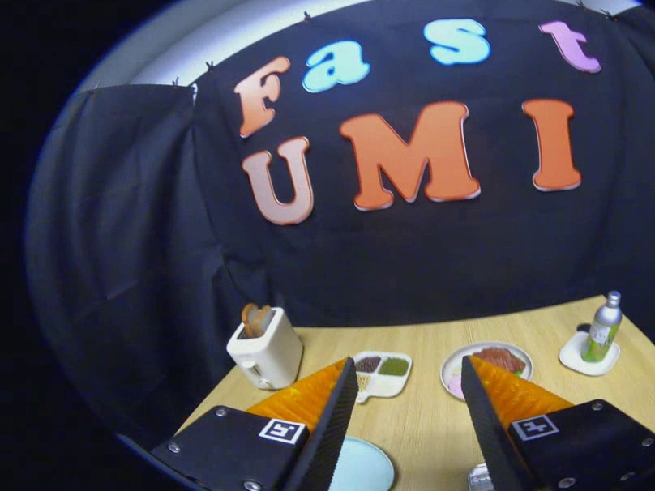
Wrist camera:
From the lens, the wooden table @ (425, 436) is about 330 millimetres away.
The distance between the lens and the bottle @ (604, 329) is 255 millimetres.
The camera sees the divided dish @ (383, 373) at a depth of 540 millimetres.
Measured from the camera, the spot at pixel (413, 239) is 710 millimetres away.
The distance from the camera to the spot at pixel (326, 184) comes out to 771 millimetres.
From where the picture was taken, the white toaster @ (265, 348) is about 560 millimetres away.
